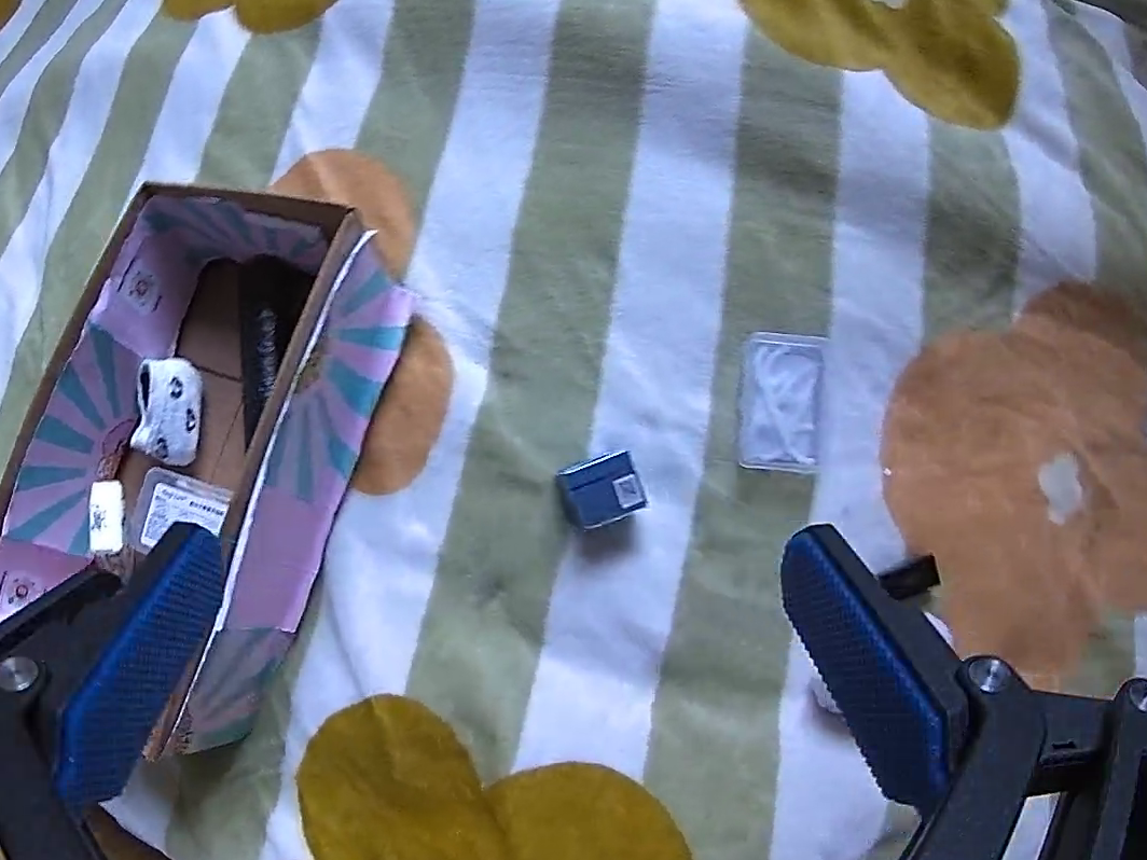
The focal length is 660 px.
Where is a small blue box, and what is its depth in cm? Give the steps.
Pixel: (602, 489)
Edges: (561, 506), (639, 479)
Apparent span = √((639 − 561)² + (506 − 479)²) = 83 px
True span ≈ 4.5 cm
Distance = focal length × true span / apparent span = 660 × 4.5 / 83 = 35.8 cm
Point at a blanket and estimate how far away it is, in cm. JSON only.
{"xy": [607, 148], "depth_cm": 43.4}
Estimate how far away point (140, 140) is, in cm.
50.4
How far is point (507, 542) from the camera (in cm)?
37.0
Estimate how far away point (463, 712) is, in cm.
31.9
